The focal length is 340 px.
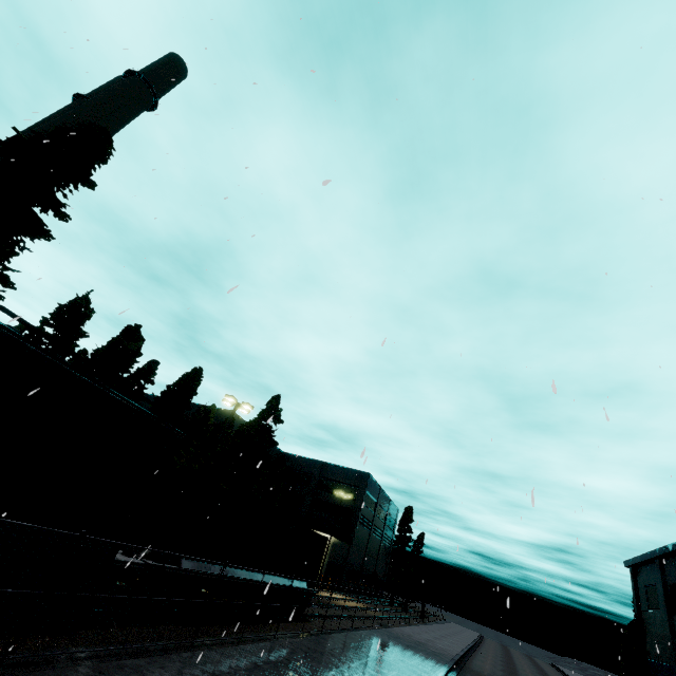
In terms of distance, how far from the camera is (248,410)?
24.5 metres

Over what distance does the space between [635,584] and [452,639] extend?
30706 mm

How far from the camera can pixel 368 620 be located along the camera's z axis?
2716 cm

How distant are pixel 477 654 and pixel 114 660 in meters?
42.2

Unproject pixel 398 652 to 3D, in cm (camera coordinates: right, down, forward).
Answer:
(353, 1829, 1967)

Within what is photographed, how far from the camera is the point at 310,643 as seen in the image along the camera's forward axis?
571 inches

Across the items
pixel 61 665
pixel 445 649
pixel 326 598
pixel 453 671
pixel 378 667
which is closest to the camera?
pixel 61 665

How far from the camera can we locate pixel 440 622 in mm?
57656

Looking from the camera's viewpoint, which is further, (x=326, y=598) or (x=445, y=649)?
(x=326, y=598)

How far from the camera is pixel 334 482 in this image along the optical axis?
52.9m

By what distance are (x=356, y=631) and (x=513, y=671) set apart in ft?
75.0

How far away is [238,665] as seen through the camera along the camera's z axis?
9.55m

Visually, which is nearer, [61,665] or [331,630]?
[61,665]

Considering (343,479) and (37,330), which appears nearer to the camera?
(37,330)

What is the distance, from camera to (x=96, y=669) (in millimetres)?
6852

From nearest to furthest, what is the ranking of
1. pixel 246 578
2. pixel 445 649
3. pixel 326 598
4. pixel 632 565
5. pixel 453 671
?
pixel 246 578 < pixel 453 671 < pixel 445 649 < pixel 326 598 < pixel 632 565

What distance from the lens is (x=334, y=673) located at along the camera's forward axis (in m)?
12.0

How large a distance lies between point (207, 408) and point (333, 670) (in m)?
36.3

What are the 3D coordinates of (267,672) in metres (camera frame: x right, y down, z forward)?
(-2.06, 9.78, 9.89)

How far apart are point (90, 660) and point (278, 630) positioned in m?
10.1

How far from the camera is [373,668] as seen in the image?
47.5ft

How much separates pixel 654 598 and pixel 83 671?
63160 millimetres

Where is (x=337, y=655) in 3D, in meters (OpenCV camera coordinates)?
(-0.02, 13.45, 14.32)
